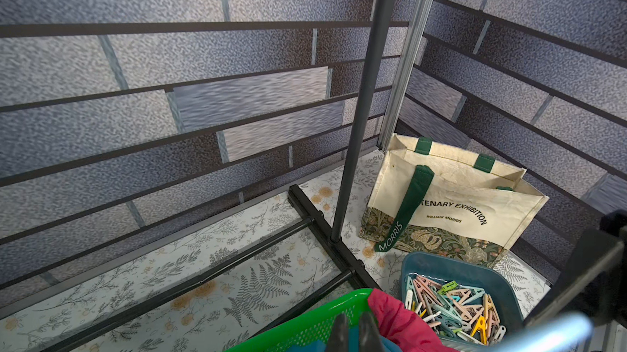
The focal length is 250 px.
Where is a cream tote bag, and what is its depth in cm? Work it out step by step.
Location: (453, 203)
Edges: (374, 187), (524, 229)
Size in the image = √((524 − 374)² + (229 − 187)²) = 156 px
Real size ≈ 33.5 cm
Depth = focal length × real size / size in the image = 250 × 33.5 / 156 = 53.7 cm
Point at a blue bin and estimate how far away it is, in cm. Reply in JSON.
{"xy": [443, 269], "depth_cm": 56.4}
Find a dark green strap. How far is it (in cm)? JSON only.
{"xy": [423, 174], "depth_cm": 49.4}
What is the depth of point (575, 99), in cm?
53.6
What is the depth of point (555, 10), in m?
0.513
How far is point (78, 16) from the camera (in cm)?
31.5
